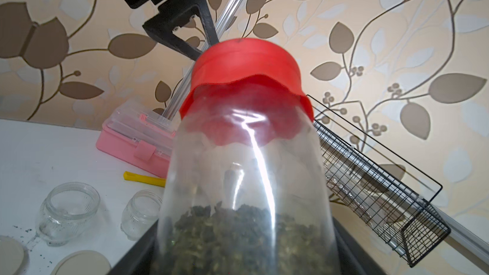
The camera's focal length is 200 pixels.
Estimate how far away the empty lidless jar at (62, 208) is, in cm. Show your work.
Physical size ≈ 8.8 cm
Edges: (48, 194), (85, 230)
Size in pixels = √((85 − 48)² + (230 − 194)²) = 52 px
Distance from the camera = focal length × physical size / size in pixels = 200 × 8.8 / 52 = 33.8 cm
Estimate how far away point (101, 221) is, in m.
0.433
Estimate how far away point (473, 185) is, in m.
0.430
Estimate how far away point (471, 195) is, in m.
0.429
